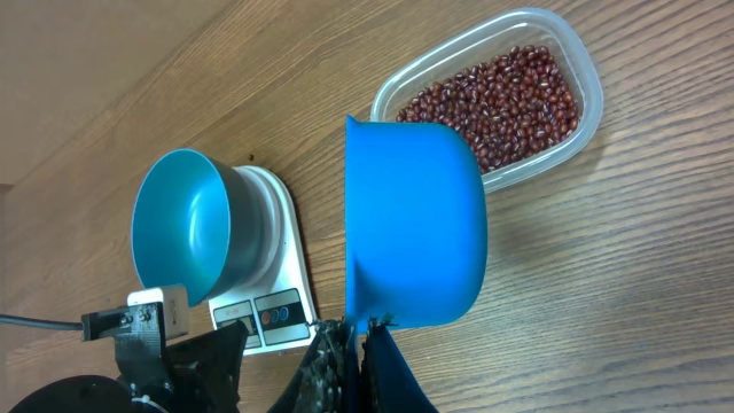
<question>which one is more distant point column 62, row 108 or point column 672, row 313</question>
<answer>Farther: point column 62, row 108</answer>
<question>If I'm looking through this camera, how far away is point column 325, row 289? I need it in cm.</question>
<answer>Maybe 40.7 centimeters.</answer>
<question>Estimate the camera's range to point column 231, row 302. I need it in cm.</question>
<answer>It's 44.5 centimeters away.</answer>
